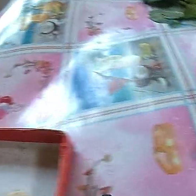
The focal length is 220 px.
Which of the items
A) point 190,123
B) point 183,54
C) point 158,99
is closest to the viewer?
point 190,123

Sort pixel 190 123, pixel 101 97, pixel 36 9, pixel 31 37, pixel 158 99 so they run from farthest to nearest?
1. pixel 36 9
2. pixel 31 37
3. pixel 101 97
4. pixel 158 99
5. pixel 190 123

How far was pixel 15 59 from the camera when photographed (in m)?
0.325

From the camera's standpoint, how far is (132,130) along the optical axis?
0.210 m

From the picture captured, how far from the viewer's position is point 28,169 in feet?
0.678

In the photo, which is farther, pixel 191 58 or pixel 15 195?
pixel 191 58

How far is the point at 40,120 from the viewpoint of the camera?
0.840ft

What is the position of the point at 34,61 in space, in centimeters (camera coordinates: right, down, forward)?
(-9.8, -5.7, 32.2)

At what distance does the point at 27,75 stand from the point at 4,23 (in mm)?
157

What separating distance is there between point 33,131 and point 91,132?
6.0 centimetres

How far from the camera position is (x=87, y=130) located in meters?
0.225

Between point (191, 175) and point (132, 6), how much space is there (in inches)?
13.72

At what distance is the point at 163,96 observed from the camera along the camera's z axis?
229 mm

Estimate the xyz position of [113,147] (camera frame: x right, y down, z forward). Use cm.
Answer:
(1.4, 4.6, 20.3)

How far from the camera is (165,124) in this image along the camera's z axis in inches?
8.03

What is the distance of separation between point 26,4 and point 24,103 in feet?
0.772

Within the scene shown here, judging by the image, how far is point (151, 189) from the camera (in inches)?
6.45

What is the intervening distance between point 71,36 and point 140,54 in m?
0.127

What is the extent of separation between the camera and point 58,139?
0.656 ft

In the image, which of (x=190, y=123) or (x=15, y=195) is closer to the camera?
(x=15, y=195)

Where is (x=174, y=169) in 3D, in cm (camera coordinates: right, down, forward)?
(6.4, 6.1, 17.0)

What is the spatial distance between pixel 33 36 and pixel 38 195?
25.9 cm

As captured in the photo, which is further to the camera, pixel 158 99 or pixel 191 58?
pixel 191 58
